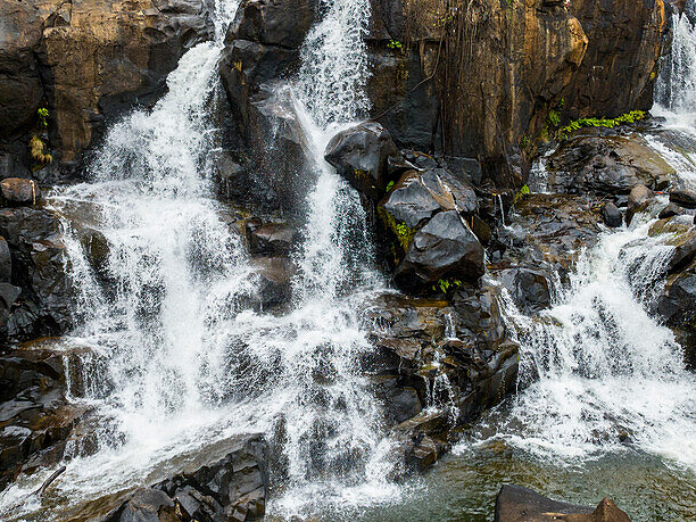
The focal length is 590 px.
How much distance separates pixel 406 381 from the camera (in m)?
11.1

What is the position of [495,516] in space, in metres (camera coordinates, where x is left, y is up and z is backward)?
(-1.99, -3.43, -8.07)

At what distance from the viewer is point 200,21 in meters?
16.8

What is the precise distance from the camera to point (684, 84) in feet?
67.5

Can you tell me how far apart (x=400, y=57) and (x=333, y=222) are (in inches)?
215

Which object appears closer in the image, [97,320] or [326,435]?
[326,435]

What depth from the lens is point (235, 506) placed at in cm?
904

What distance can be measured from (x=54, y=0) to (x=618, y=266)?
51.0 feet

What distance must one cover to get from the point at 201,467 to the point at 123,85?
10736 millimetres

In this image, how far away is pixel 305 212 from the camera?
14.4 m

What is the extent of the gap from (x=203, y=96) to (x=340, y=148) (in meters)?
4.29

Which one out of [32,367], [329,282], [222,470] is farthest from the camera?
[329,282]

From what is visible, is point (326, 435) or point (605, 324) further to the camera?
point (605, 324)

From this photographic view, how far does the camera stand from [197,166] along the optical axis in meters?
15.3

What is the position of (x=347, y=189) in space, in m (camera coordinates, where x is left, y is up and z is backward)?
(0.00, 1.76, -14.32)

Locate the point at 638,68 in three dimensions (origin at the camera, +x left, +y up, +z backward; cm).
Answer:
(-1003, 664, -1967)

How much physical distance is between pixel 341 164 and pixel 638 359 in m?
7.96

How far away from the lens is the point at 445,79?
16.2 metres

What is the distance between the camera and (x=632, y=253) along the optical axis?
13.5m

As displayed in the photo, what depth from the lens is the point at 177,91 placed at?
16.0m

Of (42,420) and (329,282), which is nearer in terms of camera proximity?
(42,420)

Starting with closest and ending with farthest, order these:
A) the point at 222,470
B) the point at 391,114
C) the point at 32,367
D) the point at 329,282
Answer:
the point at 222,470 < the point at 32,367 < the point at 329,282 < the point at 391,114

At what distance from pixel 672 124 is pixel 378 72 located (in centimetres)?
1089
